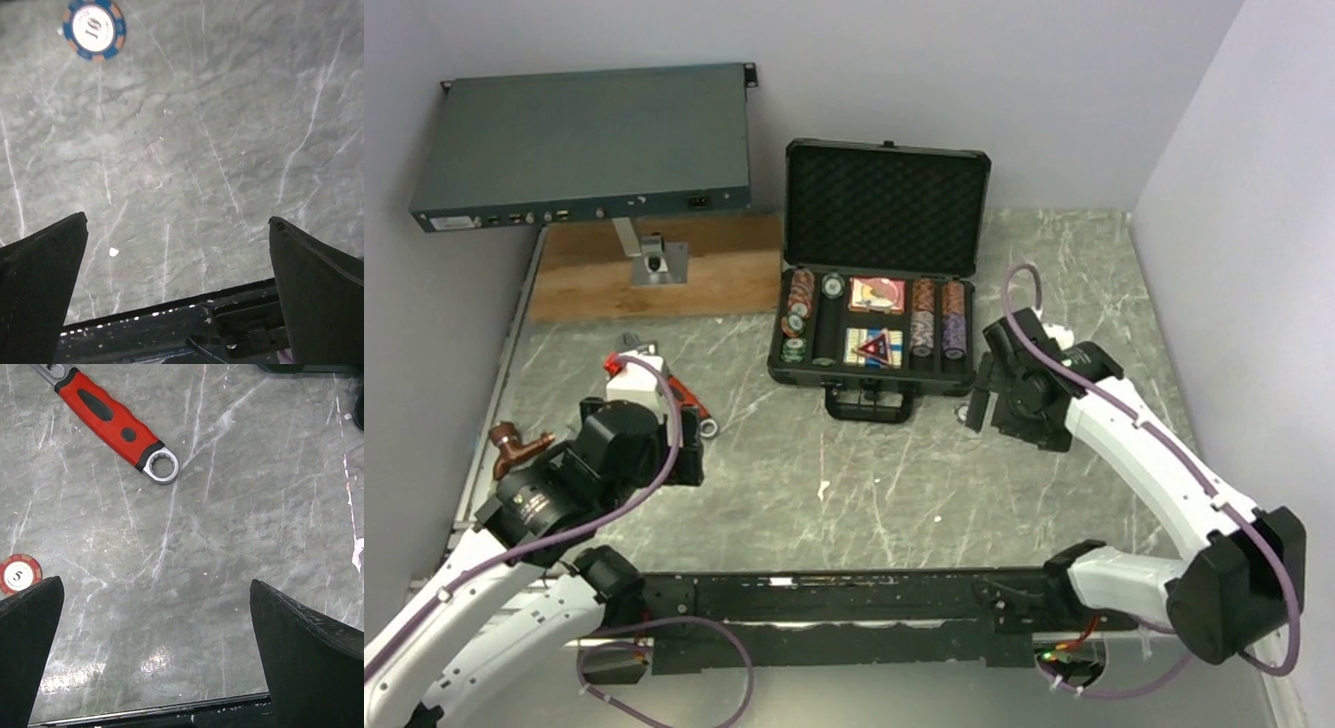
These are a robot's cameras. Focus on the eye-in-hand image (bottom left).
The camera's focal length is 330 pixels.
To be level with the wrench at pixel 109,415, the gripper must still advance 19.4cm.
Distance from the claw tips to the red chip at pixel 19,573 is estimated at 19.7cm.
